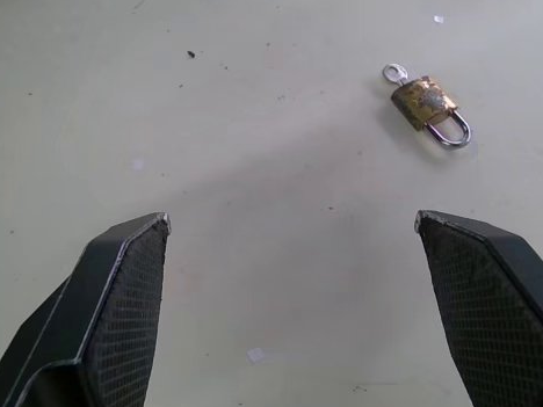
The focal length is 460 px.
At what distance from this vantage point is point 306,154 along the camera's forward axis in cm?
19.7

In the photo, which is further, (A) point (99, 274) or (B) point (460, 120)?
(B) point (460, 120)

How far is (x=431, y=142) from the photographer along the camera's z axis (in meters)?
0.21

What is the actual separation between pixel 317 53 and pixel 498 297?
0.18m

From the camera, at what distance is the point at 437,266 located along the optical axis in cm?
9.3

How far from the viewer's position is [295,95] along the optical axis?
0.21 meters

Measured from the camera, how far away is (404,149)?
0.670ft

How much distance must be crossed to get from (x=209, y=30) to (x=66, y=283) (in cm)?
19.0

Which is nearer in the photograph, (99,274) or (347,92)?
(99,274)

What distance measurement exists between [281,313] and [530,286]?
0.291ft

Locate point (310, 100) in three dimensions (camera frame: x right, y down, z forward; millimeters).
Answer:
(18, -48, 214)

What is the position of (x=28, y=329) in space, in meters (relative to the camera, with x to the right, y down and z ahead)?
(-0.033, 0.017, 0.061)

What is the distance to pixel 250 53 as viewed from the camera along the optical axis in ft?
0.74

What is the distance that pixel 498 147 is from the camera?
209 mm

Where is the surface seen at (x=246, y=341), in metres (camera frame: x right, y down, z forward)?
(-0.008, 0.042, 0.138)

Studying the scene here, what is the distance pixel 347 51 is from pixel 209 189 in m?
0.11

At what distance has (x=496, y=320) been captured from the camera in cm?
7.2

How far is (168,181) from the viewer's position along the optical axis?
0.18m

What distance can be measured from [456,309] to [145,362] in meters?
0.06
